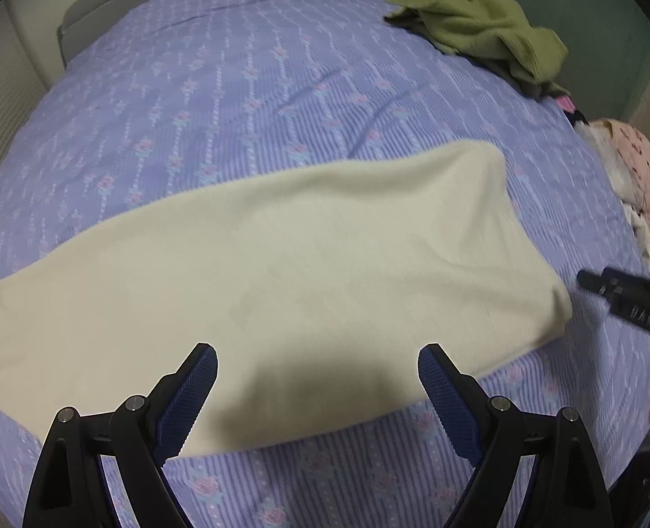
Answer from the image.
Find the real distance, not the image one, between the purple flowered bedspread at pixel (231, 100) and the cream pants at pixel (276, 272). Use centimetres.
Straight-line distance, the purple flowered bedspread at pixel (231, 100) to the cream pants at pixel (276, 272): 27.0 centimeters.
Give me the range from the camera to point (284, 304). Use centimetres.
The range from the camera to point (284, 304) is 22.1 centimeters.
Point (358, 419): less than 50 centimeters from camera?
yes
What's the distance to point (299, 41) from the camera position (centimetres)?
The camera sees point (299, 41) at a depth of 40.3 centimeters.
